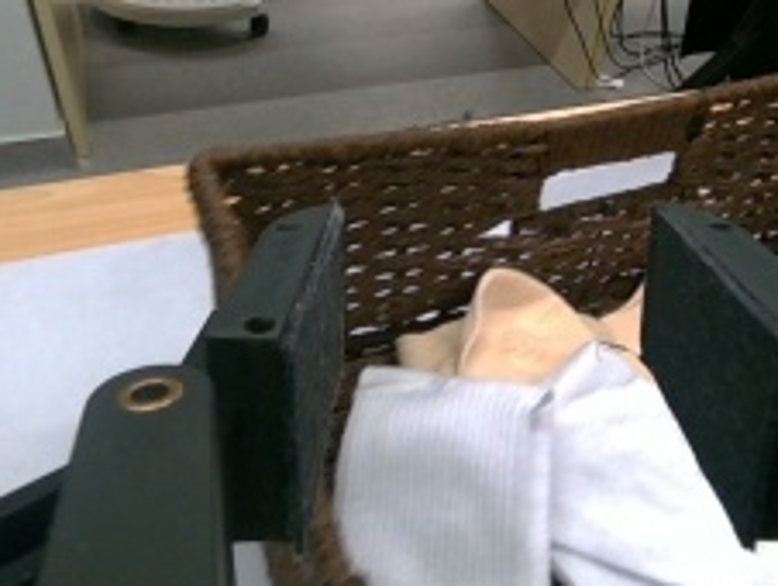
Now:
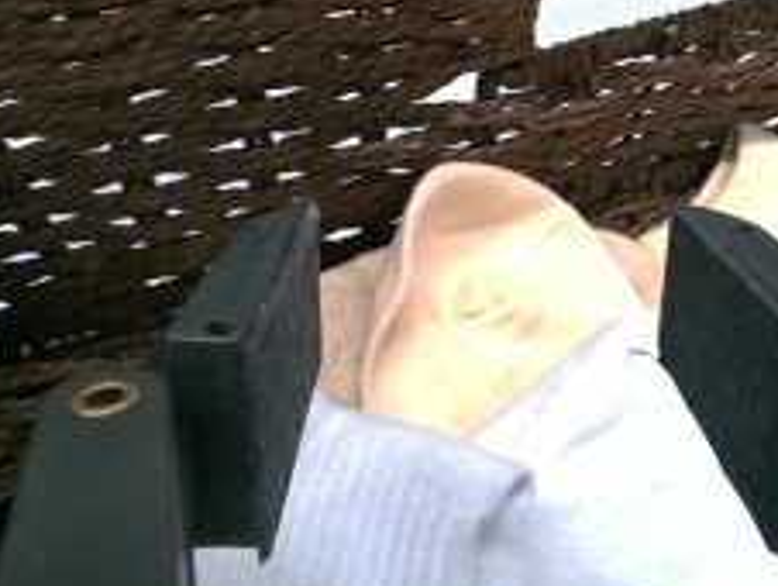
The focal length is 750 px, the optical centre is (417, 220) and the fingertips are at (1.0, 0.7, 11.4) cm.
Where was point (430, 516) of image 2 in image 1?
[508, 408]
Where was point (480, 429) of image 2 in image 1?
[526, 384]
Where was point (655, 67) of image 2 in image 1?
[602, 221]
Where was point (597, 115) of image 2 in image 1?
[573, 246]
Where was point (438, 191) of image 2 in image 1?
[490, 283]
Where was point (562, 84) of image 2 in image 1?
[554, 229]
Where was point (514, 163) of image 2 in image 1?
[530, 271]
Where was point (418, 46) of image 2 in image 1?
[483, 206]
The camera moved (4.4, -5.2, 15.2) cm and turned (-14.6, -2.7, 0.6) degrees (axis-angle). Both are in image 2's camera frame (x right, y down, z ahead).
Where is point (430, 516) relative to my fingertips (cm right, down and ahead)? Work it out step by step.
In image 1: (508, 408)
Lens distortion: small
Without the rotation = (508, 408) rotated by (14.6, 2.7, -0.6) degrees = (542, 213)
Parallax in y = 213 − 516 = -303 px
Pixels from centre = 213 − 220 = -7 px
Depth = (focal length × move down − pixels from centre × move ahead) / parallax = (750 × (-5.2) − (-7) × 15.2) / (-303) = (-3900 − (-106.4)) / (-303) = -3793.6 / (-303) = 12.5 cm
Right of the camera = (x − centre x) × depth / focal length = (430 − 417) × 12.5 / 750 = 0.2 cm
Down from the camera = (y − centre y) × depth / focal length = (516 − 220) × 12.5 / 750 = 4.9 cm
From the fingertips = (right, down, depth) − fingertips = (0.2, 4.9, 12.5) − (1.0, 0.7, 11.4) = (-0.8, 4.2, 1.1) cm
Would closing now pinch that exact spot? no
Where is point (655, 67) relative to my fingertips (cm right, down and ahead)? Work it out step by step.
In image 1: (602, 221)
Lens distortion: small
Without the rotation = (602, 221) rotated by (14.6, 2.7, -0.6) degrees = (646, 22)
Parallax in y = 22 − 67 = -45 px
Pixels from centre = 22 − 220 = -198 px
Depth = (focal length × move down − pixels from centre × move ahead) / parallax = (750 × (-5.2) − (-198) × 15.2) / (-45) = (-3900 − (-3009.6)) / (-45) = -890.4 / (-45) = 19.8 cm
Right of the camera = (x − centre x) × depth / focal length = (655 − 417) × 19.8 / 750 = 6.3 cm
Down from the camera = (y − centre y) × depth / focal length = (67 − 220) × 19.8 / 750 = -4.0 cm
From the fingertips = (right, down, depth) − fingertips = (6.3, -4.0, 19.8) − (1.0, 0.7, 11.4) = (5.3, -4.7, 8.4) cm
Would closing now pinch that exact spot? no
